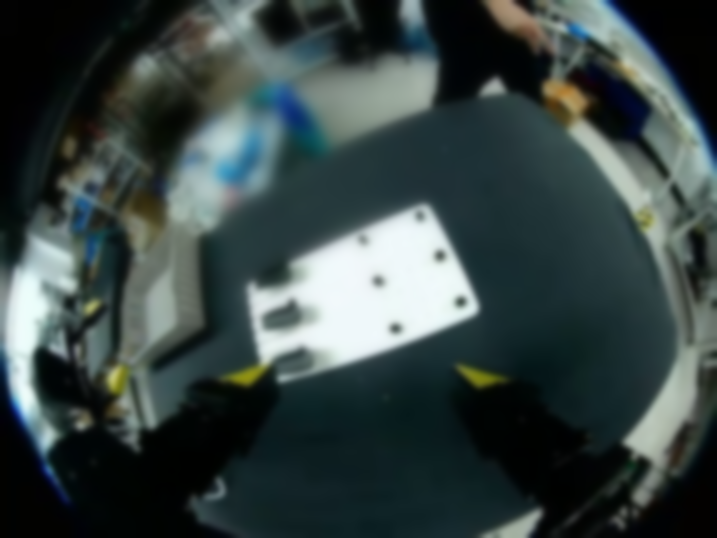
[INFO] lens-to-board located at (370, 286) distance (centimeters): 29.3
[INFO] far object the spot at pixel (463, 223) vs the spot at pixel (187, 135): spot at pixel (187, 135)
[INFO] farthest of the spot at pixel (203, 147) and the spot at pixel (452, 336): spot at pixel (203, 147)
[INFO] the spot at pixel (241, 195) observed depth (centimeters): 54.0
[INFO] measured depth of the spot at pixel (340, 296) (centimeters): 30.0
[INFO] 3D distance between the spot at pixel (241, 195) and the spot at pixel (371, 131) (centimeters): 37.9
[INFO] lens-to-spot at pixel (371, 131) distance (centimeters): 37.9
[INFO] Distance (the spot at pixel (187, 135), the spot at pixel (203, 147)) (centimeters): 310.4
